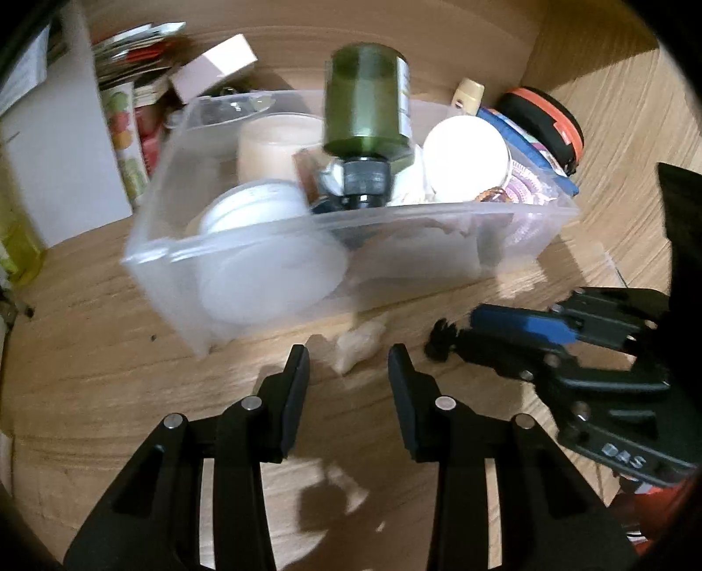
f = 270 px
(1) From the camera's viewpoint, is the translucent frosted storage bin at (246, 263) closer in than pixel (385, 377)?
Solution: yes
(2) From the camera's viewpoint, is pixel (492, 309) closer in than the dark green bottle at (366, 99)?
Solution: no
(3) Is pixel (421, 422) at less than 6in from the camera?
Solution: yes
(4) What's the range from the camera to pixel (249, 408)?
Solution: about 2.9in
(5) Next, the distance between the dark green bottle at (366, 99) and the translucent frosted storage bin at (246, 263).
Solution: about 3.1in
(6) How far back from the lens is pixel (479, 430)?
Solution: about 2.4in
